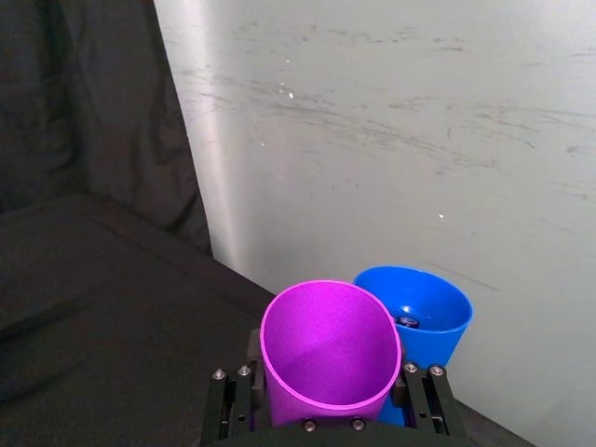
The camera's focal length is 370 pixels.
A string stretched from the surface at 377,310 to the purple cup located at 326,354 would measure 3.7 centimeters.
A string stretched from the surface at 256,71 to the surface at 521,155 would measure 49.6 centimeters.
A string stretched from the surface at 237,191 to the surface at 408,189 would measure 46.3 centimeters.
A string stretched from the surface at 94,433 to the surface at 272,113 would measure 59.9 centimeters.
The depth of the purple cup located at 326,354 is 17.2 centimeters.
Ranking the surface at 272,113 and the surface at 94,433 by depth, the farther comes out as the surface at 272,113.
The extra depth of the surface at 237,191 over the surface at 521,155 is 45.5 centimeters.
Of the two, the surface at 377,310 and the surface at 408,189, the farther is the surface at 408,189.
